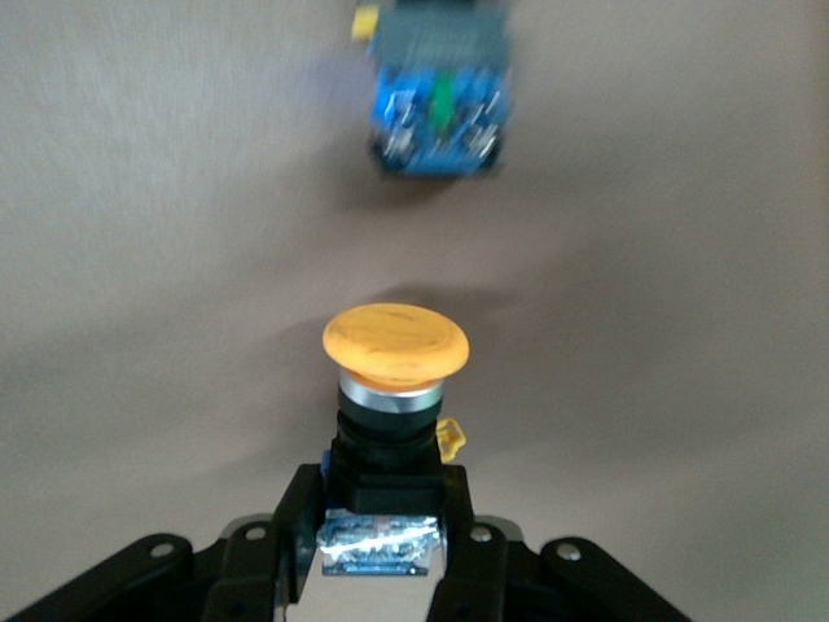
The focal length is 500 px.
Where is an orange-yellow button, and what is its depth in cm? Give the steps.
Location: (402, 346)
Edges: (324, 346), (468, 346)
Size in the image = 468 - 324 = 144 px
Actual size ≈ 4.0 cm
Depth = focal length · actual size / size in the image = 500 · 4.0 / 144 = 13.9 cm
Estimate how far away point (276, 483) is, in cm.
19.2
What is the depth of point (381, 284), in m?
0.170
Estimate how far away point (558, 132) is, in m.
0.159
